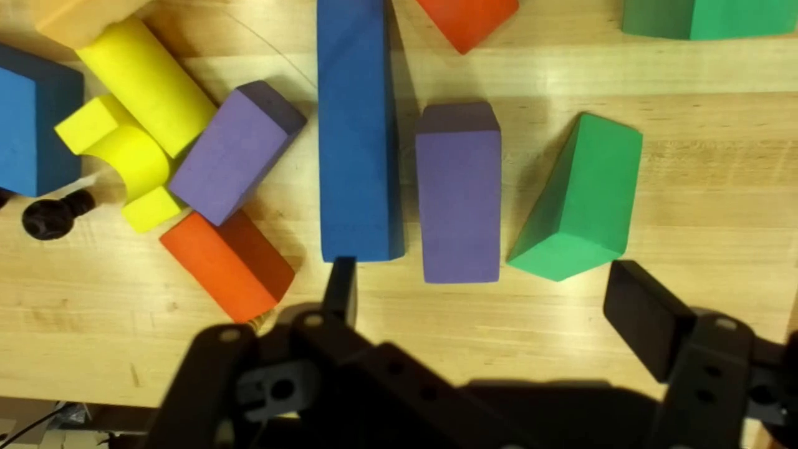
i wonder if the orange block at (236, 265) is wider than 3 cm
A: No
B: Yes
B
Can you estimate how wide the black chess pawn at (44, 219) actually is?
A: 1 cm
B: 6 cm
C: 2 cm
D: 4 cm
C
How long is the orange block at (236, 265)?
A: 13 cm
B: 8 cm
B
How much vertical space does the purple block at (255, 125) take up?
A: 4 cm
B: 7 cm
A
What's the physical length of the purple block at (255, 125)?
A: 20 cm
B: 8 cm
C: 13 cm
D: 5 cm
B
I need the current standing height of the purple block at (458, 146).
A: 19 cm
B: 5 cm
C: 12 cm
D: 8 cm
D
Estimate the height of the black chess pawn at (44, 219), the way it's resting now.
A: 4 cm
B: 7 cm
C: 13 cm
A
